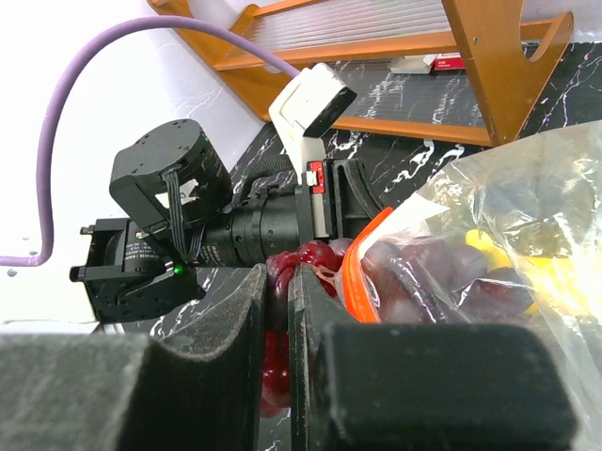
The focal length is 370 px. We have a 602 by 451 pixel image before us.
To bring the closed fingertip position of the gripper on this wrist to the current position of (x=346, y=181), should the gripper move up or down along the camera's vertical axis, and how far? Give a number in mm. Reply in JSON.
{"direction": "up", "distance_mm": 48}

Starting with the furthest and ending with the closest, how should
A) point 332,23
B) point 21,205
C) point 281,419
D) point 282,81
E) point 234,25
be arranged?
1. point 282,81
2. point 234,25
3. point 21,205
4. point 332,23
5. point 281,419

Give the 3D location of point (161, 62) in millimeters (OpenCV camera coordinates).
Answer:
(-242, -287, 632)

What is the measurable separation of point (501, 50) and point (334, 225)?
0.857 feet

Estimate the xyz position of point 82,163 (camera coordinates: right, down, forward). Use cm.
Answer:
(-37.2, -11.2, 62.1)

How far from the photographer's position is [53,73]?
1.821ft

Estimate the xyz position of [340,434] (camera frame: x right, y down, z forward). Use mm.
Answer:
(3, 17, 30)

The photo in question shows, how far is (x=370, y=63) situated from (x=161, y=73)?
37.0cm

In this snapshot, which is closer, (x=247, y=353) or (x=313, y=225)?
(x=247, y=353)

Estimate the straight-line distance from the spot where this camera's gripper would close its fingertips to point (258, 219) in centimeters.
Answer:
11.8

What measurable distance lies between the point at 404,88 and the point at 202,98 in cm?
36.9

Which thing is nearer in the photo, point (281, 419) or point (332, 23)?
point (281, 419)

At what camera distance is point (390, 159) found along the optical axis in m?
0.523

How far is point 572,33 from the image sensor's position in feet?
1.440

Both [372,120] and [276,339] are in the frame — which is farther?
[372,120]

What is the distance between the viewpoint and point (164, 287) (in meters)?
0.276

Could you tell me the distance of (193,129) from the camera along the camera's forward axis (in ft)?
0.790

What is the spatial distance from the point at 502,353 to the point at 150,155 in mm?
240

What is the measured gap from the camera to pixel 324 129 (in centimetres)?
24.6

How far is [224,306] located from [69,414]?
67 mm

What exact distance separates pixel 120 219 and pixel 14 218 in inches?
17.07

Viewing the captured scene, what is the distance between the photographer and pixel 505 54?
1.164ft

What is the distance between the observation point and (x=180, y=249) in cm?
26.8

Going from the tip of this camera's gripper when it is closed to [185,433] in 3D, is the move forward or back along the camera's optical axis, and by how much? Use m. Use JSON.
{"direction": "back", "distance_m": 0.098}

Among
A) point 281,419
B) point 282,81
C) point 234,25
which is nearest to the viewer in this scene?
point 281,419

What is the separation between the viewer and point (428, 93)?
0.540 m

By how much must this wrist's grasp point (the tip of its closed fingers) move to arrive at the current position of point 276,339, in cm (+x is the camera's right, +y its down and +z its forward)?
(-0.1, 2.1, -2.2)
